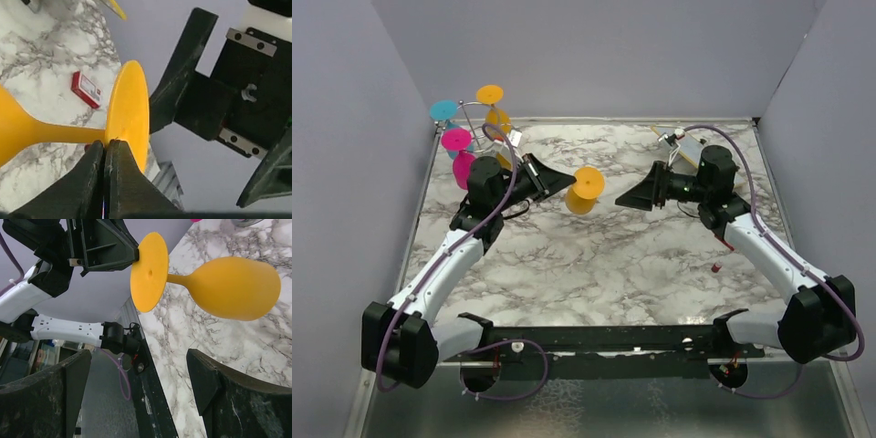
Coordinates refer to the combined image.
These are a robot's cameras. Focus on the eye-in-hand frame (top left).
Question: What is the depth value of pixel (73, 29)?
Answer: 0.676 m

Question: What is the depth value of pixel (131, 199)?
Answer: 0.086 m

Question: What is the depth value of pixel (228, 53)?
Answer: 0.318 m

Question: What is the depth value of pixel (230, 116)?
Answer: 0.319 m

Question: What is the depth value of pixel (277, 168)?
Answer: 0.260 m

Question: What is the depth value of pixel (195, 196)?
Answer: 0.914 m

